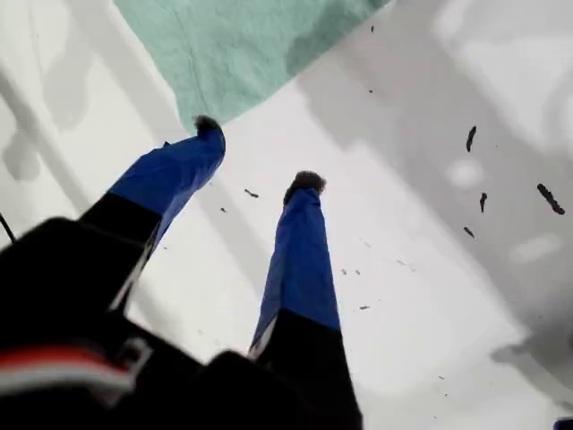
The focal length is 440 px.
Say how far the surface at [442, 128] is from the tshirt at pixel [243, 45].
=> Straight line: 4.1 inches.
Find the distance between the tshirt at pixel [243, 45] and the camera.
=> Its depth is about 8.6 inches.
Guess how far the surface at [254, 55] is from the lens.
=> Somewhere near 8.6 inches.
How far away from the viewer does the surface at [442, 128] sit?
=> Looks like 7.3 inches.
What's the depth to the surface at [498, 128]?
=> Somewhere near 6.9 inches.
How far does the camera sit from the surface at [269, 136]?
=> 9.2 inches, roughly.
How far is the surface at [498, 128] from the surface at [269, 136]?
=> approx 4.3 inches
